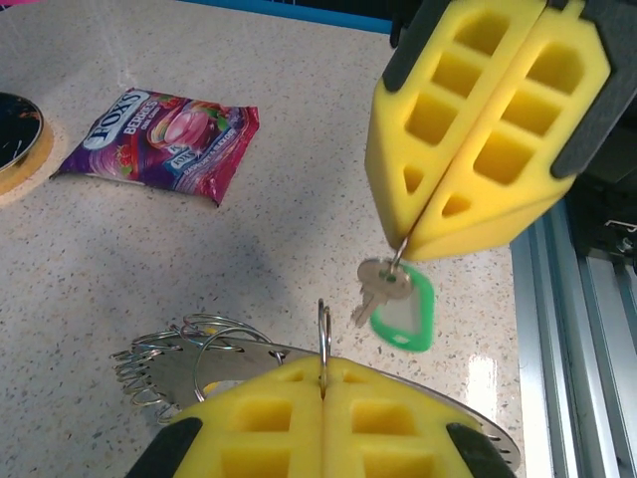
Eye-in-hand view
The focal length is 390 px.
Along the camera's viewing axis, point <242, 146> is 37.8 cm out.
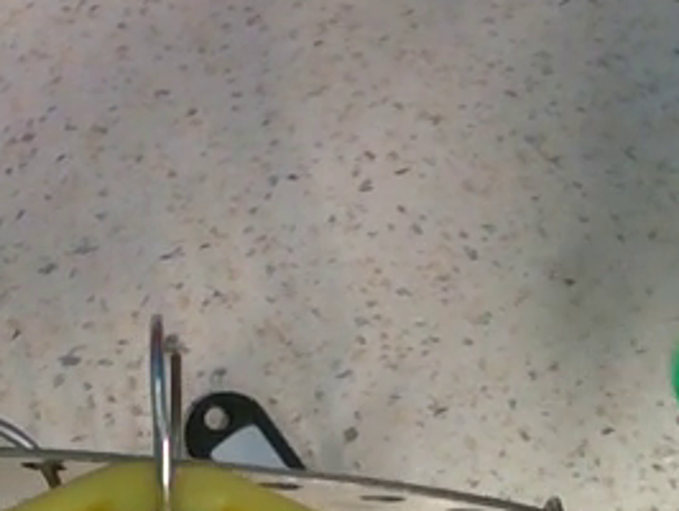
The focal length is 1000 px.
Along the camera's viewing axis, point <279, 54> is 30.2 cm out.
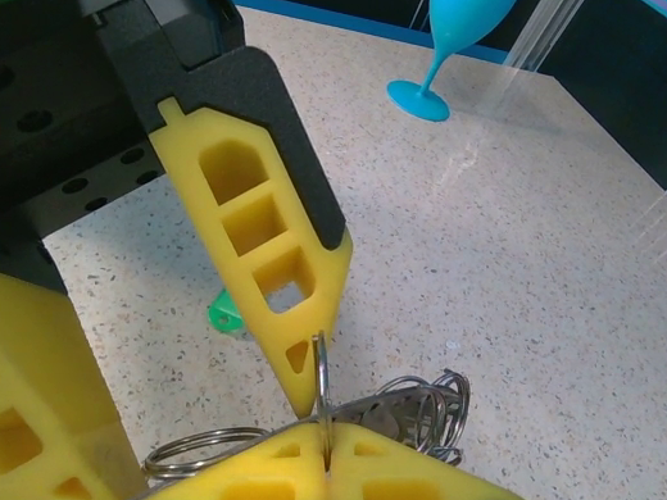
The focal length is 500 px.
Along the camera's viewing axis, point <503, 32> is 79.6 cm out.
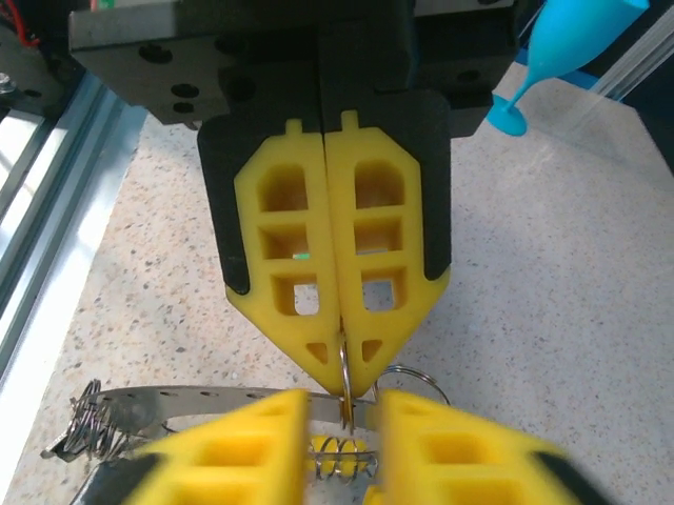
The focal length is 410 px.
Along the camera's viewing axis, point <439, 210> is 8.8 cm out.
